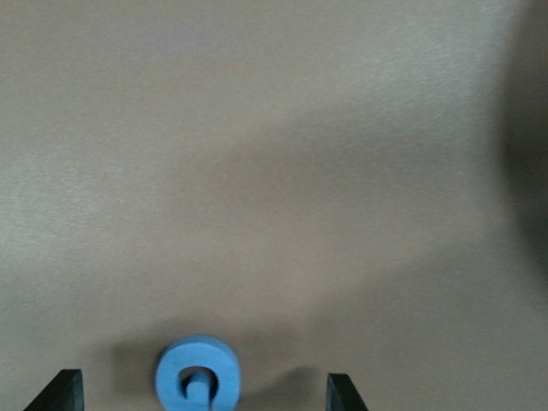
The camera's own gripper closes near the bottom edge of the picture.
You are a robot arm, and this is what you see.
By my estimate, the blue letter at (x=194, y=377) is 15.8 cm from the camera.
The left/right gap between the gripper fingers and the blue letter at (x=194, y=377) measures 0.4 cm to the left.
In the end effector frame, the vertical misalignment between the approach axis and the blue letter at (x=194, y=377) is 0.9 cm up.
